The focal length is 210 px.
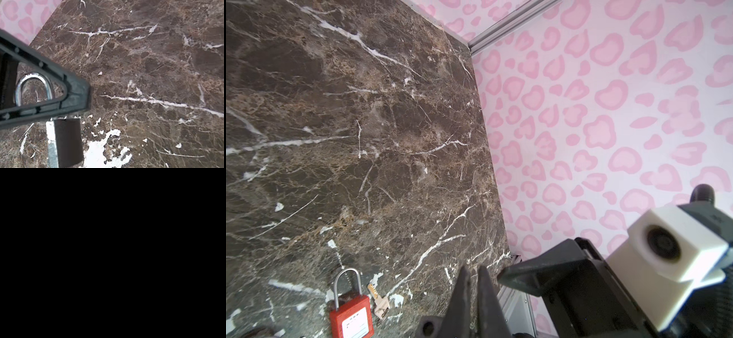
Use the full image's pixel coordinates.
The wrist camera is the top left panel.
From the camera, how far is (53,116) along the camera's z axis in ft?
0.386

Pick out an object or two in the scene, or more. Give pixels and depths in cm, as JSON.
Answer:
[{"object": "black padlock", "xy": [66, 143], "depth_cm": 12.5}]

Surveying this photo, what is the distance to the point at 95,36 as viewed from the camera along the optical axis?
0.560m

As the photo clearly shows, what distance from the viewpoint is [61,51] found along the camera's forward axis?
1.972 ft

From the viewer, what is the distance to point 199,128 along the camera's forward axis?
0.320 metres

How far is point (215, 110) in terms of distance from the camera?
325 mm

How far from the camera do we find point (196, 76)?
0.369 metres

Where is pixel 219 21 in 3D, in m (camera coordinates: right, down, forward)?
(0.188, -0.101, 0.411)

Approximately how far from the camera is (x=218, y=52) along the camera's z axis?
37.6 centimetres

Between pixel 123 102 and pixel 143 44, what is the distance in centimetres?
13.2

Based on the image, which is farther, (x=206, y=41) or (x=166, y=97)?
(x=206, y=41)

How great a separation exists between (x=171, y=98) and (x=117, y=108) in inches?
3.89

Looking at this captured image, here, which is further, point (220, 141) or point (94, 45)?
point (94, 45)

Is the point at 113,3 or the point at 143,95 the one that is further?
the point at 113,3

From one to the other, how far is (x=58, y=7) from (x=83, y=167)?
22.54 inches

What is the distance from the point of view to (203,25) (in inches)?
16.61

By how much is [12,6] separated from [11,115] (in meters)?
0.715

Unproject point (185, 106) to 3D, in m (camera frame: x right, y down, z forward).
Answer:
(0.116, 0.037, 0.346)
